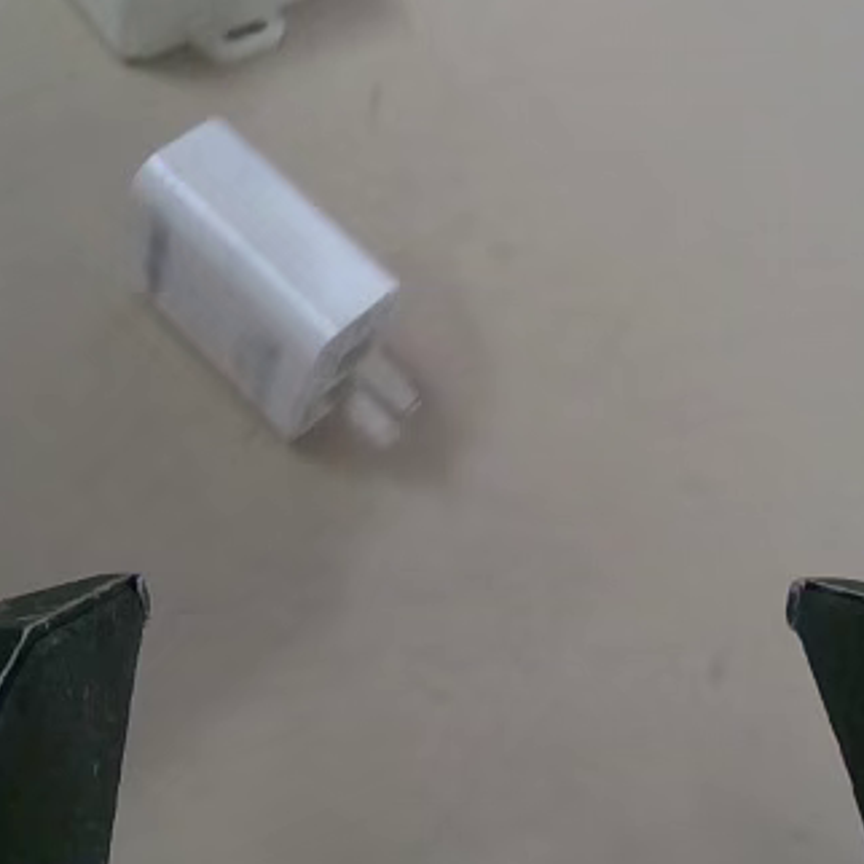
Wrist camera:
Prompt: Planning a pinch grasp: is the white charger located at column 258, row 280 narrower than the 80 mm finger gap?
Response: Yes

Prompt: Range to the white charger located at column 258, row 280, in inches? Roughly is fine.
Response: Around 7 in

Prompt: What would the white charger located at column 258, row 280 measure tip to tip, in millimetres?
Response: Around 68 mm

